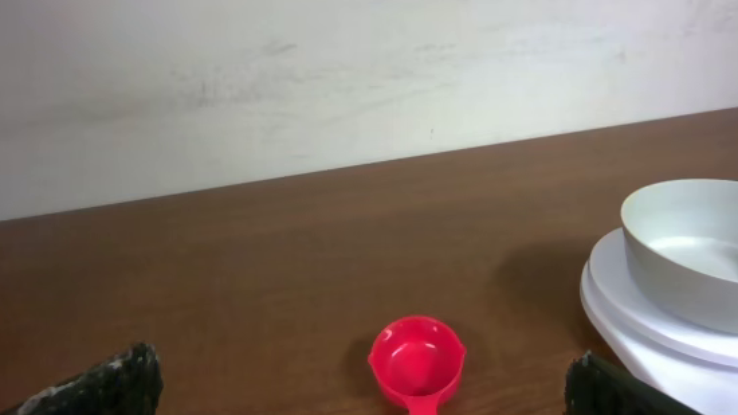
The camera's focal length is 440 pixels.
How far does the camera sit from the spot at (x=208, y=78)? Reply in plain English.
Somewhere near 56.4 centimeters.

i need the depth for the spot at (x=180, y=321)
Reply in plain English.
Around 37.7 centimeters.

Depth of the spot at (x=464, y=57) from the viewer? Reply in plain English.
Roughly 57.2 centimeters.

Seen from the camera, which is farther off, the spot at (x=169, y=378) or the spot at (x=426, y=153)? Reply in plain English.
The spot at (x=426, y=153) is further.

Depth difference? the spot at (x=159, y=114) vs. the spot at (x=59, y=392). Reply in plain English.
by 51.1 centimeters

